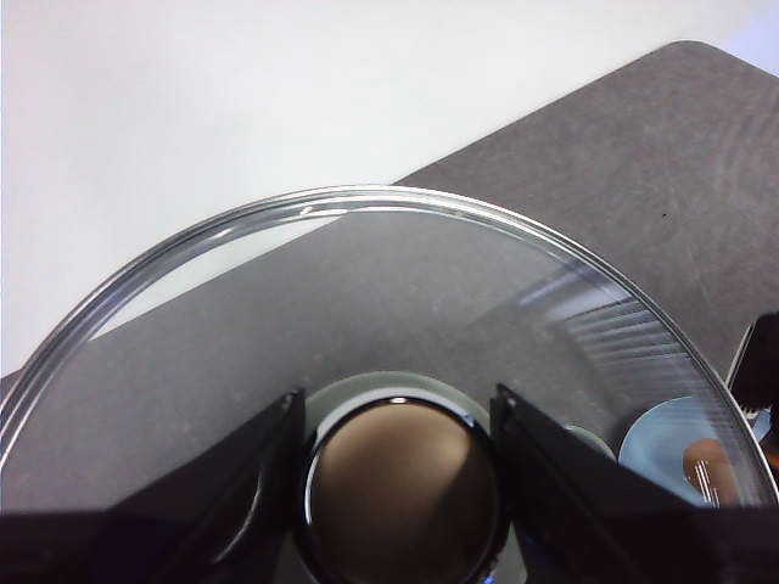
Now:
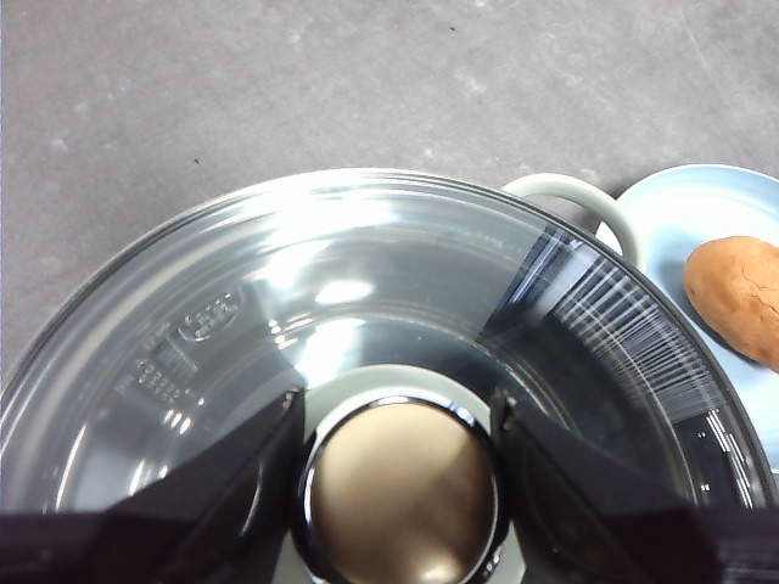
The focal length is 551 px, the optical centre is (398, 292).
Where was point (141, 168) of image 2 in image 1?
hidden
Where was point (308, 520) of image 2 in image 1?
moved
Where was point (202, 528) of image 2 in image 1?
on the gripper
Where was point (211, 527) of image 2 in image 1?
on the gripper
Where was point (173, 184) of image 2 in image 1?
hidden
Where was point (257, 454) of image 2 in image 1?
on the gripper
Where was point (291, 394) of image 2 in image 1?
on the gripper
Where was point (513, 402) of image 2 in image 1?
on the gripper
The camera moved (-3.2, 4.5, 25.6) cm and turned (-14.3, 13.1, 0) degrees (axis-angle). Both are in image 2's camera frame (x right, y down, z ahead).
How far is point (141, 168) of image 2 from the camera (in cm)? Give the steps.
In image 1: hidden, so can't triangulate
Depth ~ 36.0 cm
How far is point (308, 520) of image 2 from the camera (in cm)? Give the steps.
In image 1: it moved, so can't triangulate
Depth ~ 10.5 cm
